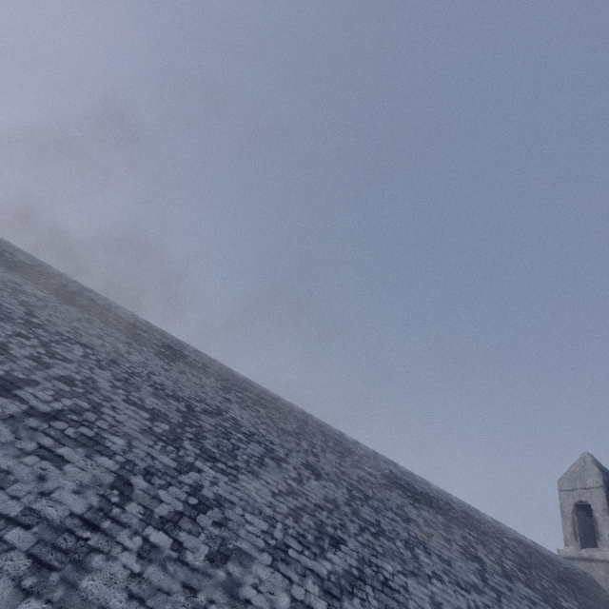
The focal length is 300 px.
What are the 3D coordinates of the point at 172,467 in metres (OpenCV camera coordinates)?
(-2.11, 2.61, 4.87)

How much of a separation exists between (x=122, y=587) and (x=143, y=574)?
23 centimetres

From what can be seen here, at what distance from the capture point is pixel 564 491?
1124cm

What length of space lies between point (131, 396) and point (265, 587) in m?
4.11

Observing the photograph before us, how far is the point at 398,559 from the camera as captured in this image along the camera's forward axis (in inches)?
218

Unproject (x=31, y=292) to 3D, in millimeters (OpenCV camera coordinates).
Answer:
(-7372, -322, 8234)

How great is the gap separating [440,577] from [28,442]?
7.15 meters

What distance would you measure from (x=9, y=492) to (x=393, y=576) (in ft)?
18.4

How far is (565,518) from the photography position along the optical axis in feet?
35.3

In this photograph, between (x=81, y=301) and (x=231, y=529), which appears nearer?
(x=231, y=529)

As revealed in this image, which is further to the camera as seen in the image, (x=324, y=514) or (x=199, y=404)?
(x=199, y=404)

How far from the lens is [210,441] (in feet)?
19.8

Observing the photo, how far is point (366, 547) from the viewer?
539 cm

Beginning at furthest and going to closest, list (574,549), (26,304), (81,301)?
(574,549) > (81,301) > (26,304)

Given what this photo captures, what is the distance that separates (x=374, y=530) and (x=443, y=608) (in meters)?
1.45

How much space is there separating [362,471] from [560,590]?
5.43 metres

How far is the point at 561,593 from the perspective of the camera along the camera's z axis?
24.1ft

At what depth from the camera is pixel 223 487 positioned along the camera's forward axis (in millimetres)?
5012

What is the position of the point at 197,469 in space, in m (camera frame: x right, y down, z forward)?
(-1.79, 2.77, 5.11)

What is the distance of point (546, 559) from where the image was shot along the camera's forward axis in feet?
28.6

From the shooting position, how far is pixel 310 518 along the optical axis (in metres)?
5.38

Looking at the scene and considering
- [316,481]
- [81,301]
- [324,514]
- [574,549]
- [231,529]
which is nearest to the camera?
[231,529]

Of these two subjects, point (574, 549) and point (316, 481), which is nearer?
point (316, 481)
